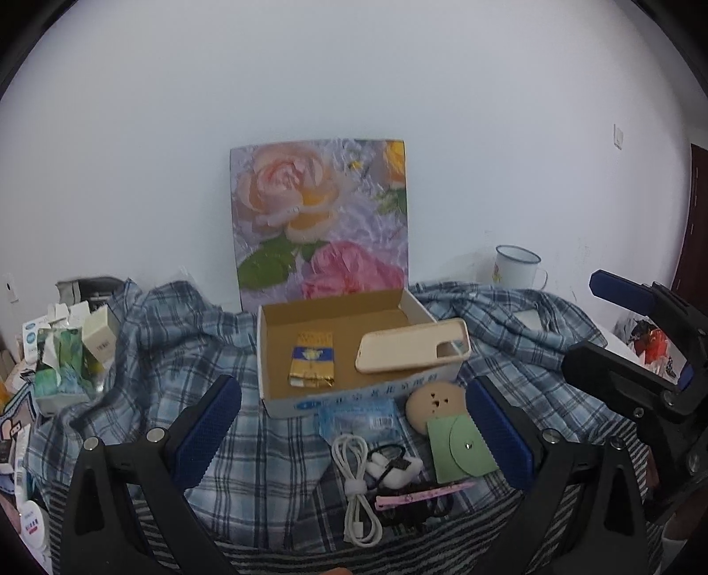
**Question:** depth from camera for the blue plaid cloth at column 177, row 335
A rough figure will do. Reply in plain English.
**Answer:** The camera sees the blue plaid cloth at column 177, row 335 at a depth of 346 mm.

**Question:** Which is at less depth: the green envelope at column 460, row 447 or the gold-and-blue packet at column 311, row 358? Reply in plain English.
**Answer:** Of the two, the green envelope at column 460, row 447 and the gold-and-blue packet at column 311, row 358, the one nearest the camera is the green envelope.

**Question:** depth of the beige phone case at column 414, row 345
A rough figure will do. Reply in plain English.
**Answer:** The distance from the camera to the beige phone case at column 414, row 345 is 346 mm.

**Question:** Tell me which of the blue tissue pack at column 361, row 418 and the pink strip at column 413, row 497 sits nearer to the lens. Reply in plain English.
**Answer:** Of the blue tissue pack at column 361, row 418 and the pink strip at column 413, row 497, the camera is closer to the pink strip.

